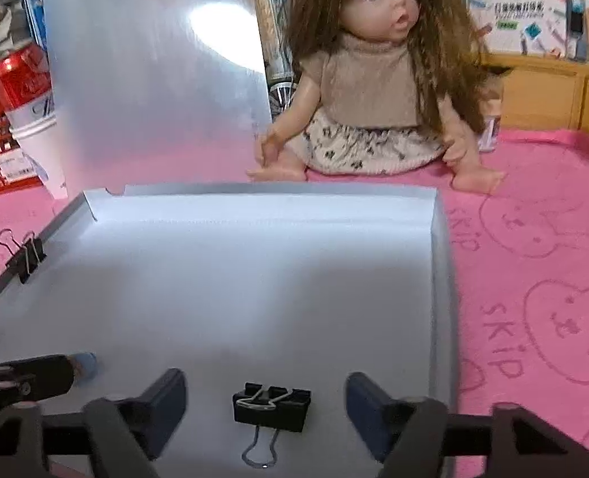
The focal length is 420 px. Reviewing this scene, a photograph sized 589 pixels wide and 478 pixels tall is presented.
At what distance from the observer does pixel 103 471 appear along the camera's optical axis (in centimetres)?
5.7

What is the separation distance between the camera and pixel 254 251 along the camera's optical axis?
29.0 centimetres

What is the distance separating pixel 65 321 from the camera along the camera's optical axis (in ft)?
0.84

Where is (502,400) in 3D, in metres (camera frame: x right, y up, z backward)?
(0.105, -0.078, -0.181)

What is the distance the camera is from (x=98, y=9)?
361 mm

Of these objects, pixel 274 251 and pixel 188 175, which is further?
pixel 188 175

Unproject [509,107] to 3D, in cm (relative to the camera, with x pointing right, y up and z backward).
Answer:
(23.2, 14.5, -39.8)

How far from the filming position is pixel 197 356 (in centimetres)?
22.4

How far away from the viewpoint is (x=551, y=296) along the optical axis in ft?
0.76

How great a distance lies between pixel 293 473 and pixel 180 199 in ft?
0.76

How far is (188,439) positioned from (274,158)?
25.3 cm

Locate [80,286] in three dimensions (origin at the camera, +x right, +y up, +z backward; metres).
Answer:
(-0.159, -0.033, -0.283)

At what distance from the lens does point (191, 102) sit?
1.301ft

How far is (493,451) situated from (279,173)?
314mm

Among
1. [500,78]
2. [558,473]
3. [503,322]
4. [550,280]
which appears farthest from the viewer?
[500,78]

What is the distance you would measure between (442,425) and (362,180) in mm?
298

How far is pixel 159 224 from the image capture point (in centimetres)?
33.3

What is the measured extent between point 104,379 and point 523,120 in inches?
18.05

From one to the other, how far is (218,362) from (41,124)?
329 mm

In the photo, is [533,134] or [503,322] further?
[533,134]

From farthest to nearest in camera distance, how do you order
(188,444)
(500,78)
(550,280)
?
1. (500,78)
2. (550,280)
3. (188,444)

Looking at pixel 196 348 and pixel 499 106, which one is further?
pixel 499 106

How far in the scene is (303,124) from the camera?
37.9 cm
